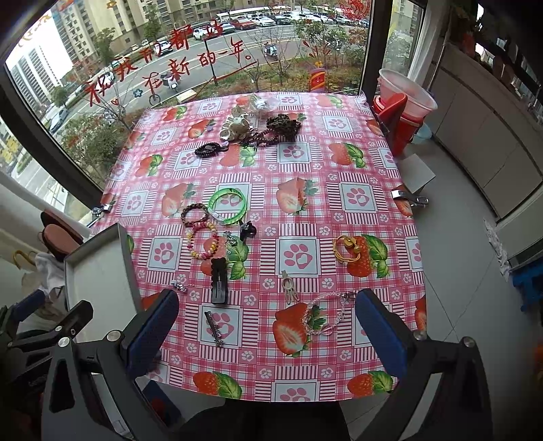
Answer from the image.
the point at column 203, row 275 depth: 36 centimetres
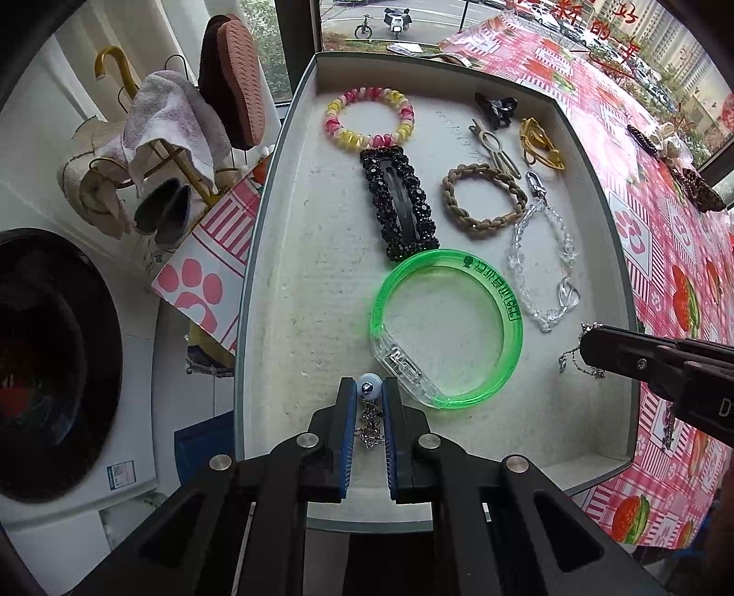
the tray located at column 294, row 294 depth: 14 centimetres
